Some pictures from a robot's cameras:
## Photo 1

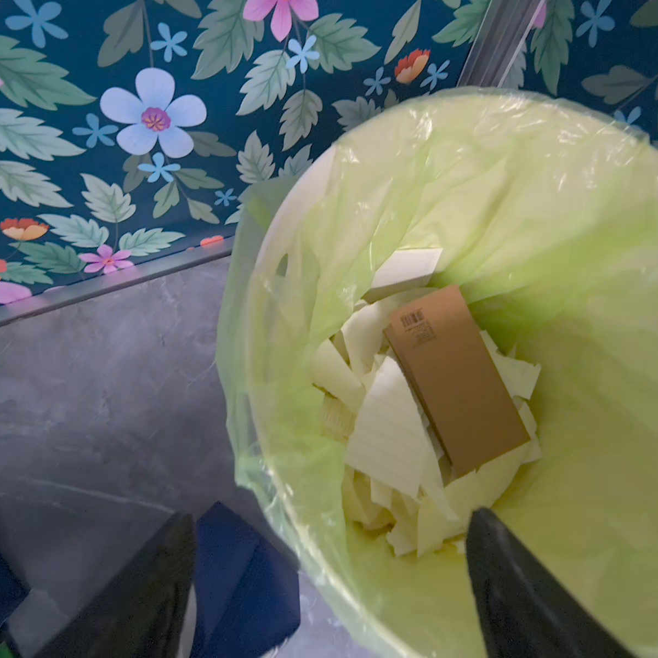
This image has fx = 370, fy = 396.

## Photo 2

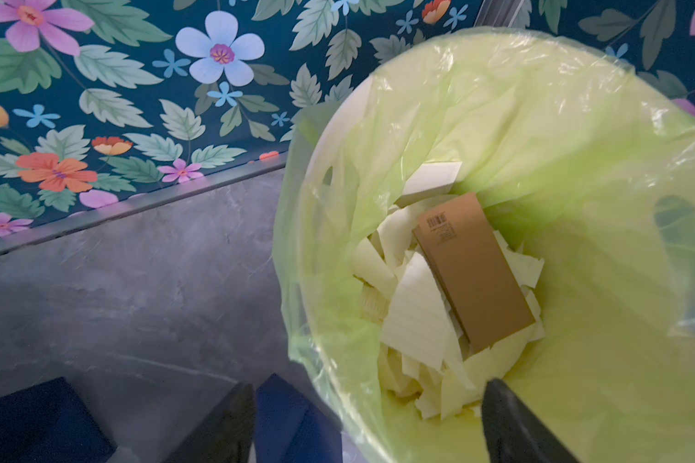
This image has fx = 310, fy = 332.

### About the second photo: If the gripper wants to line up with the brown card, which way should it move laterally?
right

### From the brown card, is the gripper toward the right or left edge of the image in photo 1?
left

